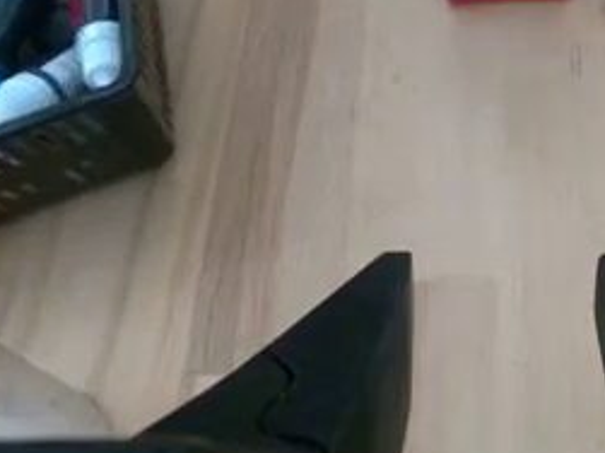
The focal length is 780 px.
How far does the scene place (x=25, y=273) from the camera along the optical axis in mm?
275

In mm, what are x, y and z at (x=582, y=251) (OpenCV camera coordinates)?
(78, 7, 210)

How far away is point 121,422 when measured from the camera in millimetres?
239

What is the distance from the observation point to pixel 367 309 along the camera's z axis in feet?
0.284

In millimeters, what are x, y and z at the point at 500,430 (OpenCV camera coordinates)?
(51, 52, 199)

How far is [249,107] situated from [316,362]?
20.7cm

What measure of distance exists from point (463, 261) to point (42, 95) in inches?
5.30

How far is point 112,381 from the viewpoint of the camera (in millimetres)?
245

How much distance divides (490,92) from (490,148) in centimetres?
2.1

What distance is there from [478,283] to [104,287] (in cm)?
11.9

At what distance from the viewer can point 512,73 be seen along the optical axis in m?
0.243

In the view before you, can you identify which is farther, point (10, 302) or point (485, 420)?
point (10, 302)

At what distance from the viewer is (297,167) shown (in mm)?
256

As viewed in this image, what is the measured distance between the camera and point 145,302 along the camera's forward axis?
0.831 ft

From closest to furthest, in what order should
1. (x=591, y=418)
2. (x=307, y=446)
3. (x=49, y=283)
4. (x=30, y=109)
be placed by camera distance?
(x=307, y=446)
(x=591, y=418)
(x=30, y=109)
(x=49, y=283)

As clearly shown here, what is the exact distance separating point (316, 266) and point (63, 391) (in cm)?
7.9

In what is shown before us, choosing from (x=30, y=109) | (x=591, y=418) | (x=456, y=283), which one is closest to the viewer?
(x=591, y=418)

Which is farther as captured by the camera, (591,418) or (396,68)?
(396,68)

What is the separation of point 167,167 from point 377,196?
0.251 feet

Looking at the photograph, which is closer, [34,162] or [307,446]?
[307,446]

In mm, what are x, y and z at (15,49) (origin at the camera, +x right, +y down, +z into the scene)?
(-89, -56, 260)

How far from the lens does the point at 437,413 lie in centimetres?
20.6

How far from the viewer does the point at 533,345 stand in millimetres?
204
